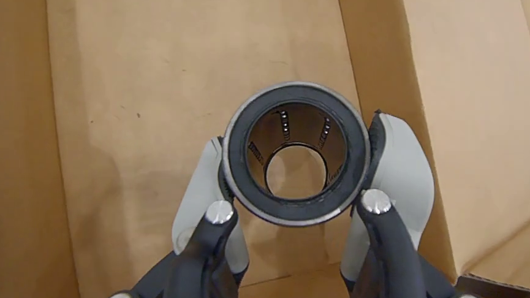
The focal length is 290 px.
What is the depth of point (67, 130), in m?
0.182
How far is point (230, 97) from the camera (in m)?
0.202
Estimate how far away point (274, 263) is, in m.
0.195
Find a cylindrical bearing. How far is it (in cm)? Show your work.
Position in the image: (358, 151)
Opposite edges: (253, 213), (341, 96)
Size in the image = √((341 - 253)² + (213 - 96)²) = 146 px
Actual size ≈ 5.4 cm
Distance from the camera = focal length × actual size / size in the image = 290 × 5.4 / 146 = 10.7 cm
